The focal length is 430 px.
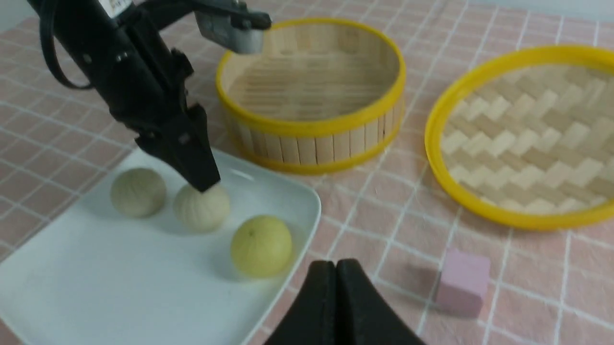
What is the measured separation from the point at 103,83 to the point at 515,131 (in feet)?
1.32

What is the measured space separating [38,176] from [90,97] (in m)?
0.16

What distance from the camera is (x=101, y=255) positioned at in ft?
1.37

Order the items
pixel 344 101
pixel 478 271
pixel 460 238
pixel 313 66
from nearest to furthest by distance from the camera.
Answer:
pixel 478 271 → pixel 460 238 → pixel 344 101 → pixel 313 66

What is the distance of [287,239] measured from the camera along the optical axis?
0.38 metres

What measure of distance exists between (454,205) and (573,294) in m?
0.12

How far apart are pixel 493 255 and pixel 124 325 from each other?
1.058 feet

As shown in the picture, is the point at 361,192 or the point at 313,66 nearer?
the point at 361,192

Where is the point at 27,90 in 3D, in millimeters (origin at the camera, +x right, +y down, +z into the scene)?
(-427, -133, 646)

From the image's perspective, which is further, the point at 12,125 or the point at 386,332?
the point at 12,125

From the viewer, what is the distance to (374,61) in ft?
1.87

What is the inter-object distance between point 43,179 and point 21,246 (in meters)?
0.10

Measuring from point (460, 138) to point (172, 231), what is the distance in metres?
0.33

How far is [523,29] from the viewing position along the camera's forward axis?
0.66 metres

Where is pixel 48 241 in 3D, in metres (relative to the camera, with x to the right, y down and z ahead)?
(-0.259, 0.059, 0.422)

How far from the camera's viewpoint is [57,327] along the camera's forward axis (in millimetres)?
367

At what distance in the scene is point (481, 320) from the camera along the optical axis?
34.9 cm

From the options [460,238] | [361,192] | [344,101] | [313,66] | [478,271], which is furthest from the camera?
[313,66]

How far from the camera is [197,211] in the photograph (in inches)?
15.84

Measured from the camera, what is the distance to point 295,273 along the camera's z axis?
0.39 metres

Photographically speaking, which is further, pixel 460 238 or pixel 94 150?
pixel 94 150

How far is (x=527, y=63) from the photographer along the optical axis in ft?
1.65

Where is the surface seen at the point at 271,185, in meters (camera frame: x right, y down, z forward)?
(-0.046, 0.005, 0.453)
